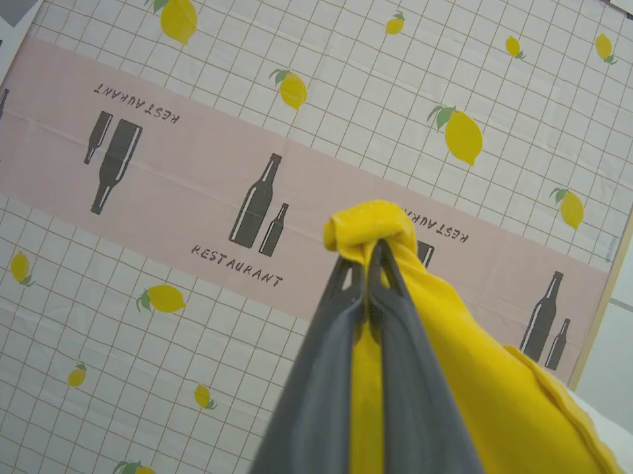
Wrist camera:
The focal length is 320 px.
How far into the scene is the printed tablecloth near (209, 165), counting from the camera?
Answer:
Around 641 millimetres.
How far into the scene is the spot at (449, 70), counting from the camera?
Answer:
Around 607 millimetres.
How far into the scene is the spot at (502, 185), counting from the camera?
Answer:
Around 596 millimetres.
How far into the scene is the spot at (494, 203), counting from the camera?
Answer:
Around 597 millimetres.
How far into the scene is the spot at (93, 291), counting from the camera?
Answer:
Around 667 millimetres.
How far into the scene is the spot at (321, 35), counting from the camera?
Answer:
Around 621 millimetres.
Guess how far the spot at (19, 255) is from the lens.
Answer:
I'd estimate 680 millimetres.
